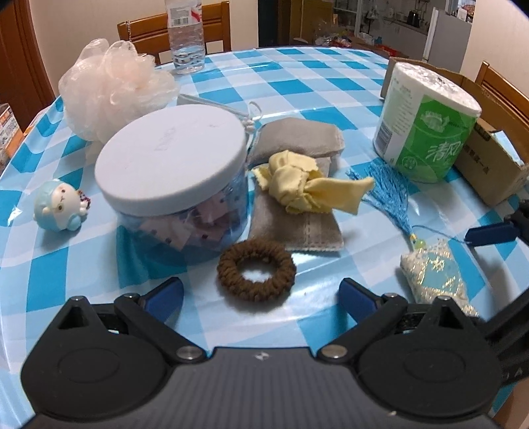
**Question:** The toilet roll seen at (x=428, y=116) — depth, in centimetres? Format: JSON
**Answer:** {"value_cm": 16.4}

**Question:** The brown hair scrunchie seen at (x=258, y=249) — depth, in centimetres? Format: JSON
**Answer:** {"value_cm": 15.6}

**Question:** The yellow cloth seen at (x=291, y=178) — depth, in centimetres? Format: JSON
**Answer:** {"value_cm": 15.5}

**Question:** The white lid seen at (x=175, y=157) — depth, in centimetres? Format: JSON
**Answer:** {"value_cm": 12.6}

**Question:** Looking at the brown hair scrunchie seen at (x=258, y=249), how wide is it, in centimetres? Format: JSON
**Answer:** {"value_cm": 4.7}

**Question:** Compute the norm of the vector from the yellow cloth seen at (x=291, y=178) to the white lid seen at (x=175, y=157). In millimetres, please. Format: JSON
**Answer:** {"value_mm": 73}

